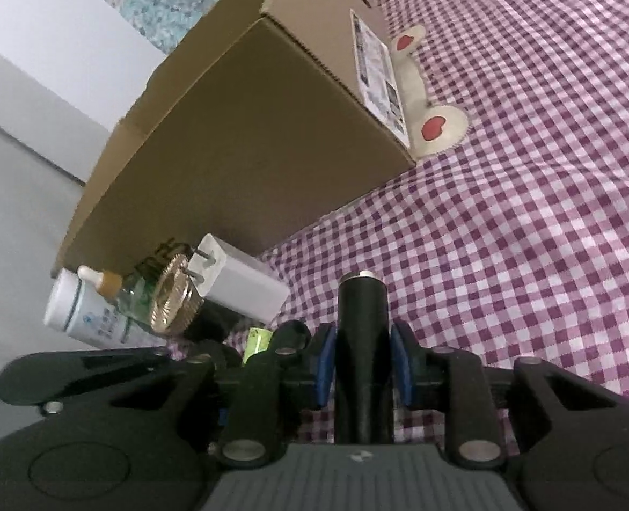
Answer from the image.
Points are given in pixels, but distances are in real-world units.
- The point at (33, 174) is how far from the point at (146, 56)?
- 66.3 cm
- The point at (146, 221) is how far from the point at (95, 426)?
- 21.9 cm
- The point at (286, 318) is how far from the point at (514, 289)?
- 13.6 cm
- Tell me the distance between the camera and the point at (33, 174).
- 116.9 cm
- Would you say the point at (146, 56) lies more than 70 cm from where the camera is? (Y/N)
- Y
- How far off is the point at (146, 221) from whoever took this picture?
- 25.7 cm
